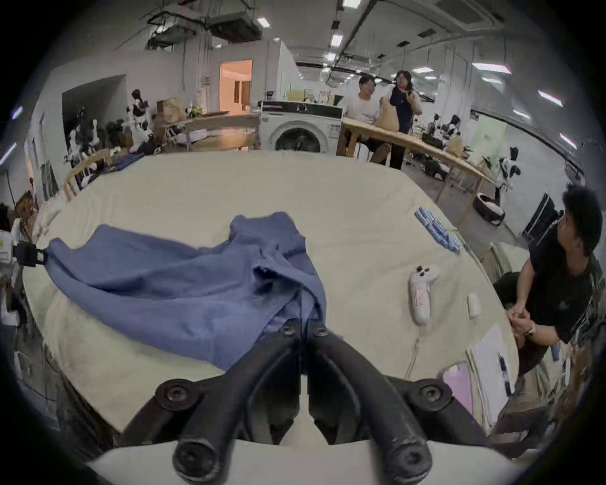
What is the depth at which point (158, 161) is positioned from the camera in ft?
2.421

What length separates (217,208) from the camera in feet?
1.418

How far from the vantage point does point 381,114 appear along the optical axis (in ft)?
4.130

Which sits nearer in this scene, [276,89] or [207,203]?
[207,203]

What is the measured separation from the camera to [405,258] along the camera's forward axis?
1.220ft

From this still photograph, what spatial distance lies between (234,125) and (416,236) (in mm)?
1516

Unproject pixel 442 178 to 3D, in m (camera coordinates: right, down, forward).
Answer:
(2.991, -1.370, 2.919)

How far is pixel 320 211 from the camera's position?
1.531 feet

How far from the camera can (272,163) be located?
28.15 inches

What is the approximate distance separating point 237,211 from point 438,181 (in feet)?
14.023

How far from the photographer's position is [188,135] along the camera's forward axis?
137.6 cm

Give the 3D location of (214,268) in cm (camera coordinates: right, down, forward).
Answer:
(-13.3, 3.8, 24.6)

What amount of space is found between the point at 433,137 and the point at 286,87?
608.4 centimetres

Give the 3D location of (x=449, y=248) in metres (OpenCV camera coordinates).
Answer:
(0.449, 0.016, 0.431)

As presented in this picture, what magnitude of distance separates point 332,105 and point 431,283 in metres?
1.267

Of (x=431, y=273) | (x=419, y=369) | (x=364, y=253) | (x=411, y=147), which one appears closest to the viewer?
(x=419, y=369)

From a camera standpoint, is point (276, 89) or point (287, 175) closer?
point (287, 175)

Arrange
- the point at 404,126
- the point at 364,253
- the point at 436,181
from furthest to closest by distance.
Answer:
1. the point at 436,181
2. the point at 404,126
3. the point at 364,253

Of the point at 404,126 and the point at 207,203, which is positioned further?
the point at 404,126

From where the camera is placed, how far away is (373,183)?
0.667 m

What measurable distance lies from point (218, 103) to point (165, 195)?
642.3 cm

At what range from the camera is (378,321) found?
25.6 cm

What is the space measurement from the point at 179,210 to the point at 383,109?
68.46 inches
